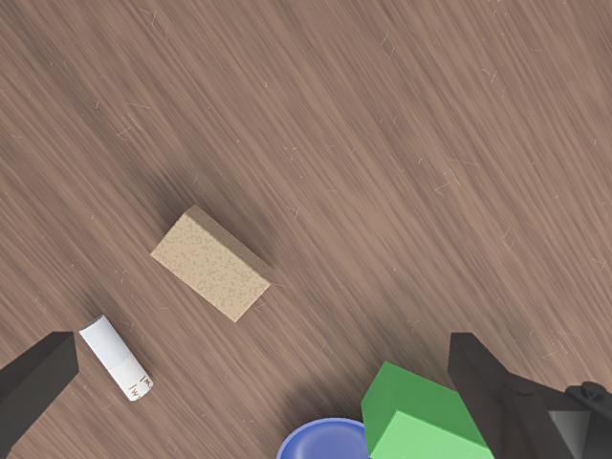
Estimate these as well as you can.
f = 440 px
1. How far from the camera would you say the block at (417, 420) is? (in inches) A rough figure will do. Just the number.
12
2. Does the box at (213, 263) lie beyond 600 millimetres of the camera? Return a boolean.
false
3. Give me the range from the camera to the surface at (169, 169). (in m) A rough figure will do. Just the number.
0.32
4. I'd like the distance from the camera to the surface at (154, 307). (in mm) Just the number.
352
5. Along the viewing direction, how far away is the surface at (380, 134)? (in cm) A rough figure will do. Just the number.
31
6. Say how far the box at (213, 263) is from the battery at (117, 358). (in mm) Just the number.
117
